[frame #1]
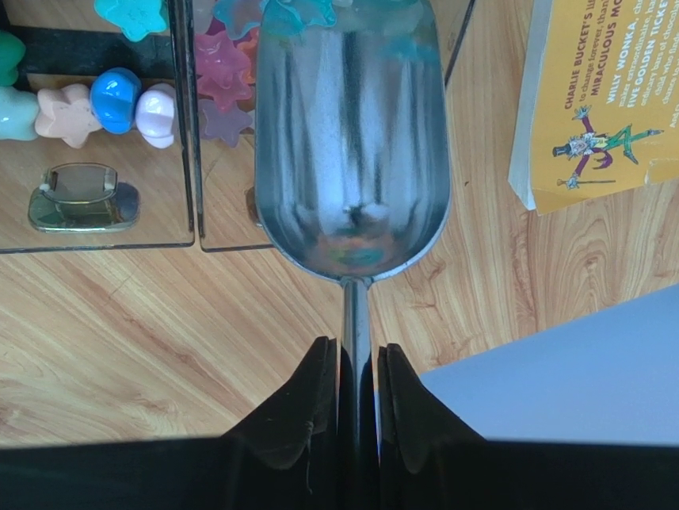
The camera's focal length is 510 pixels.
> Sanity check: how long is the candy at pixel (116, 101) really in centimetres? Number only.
2.4
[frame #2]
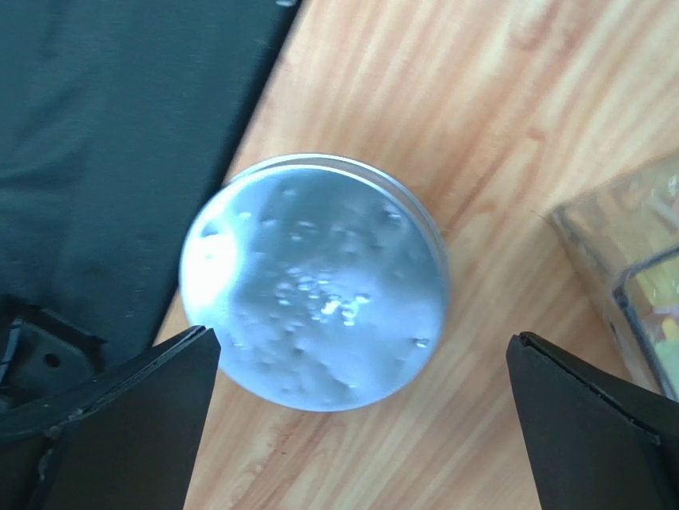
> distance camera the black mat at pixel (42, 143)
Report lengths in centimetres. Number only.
16.1
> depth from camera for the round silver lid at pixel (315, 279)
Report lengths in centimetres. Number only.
15.9
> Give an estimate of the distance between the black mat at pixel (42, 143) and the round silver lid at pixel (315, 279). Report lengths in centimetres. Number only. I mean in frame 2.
9.7
